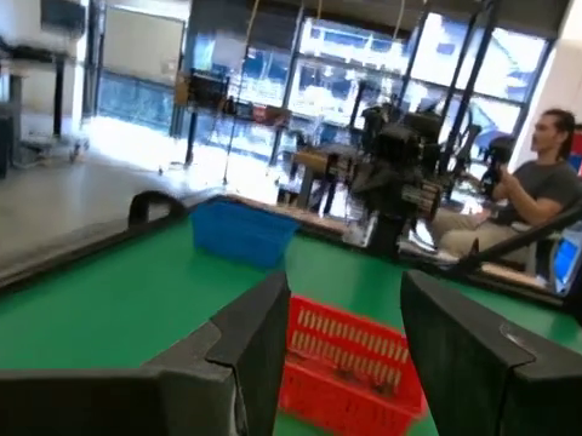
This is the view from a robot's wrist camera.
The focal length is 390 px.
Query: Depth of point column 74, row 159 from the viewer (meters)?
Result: 3.817 meters
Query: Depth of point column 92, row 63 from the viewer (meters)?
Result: 4.110 meters
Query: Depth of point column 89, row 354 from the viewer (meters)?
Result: 0.356 meters
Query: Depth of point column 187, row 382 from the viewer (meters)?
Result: 0.043 meters
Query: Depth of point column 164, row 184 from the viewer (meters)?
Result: 3.720 meters
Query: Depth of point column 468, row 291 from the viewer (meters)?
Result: 0.707 meters
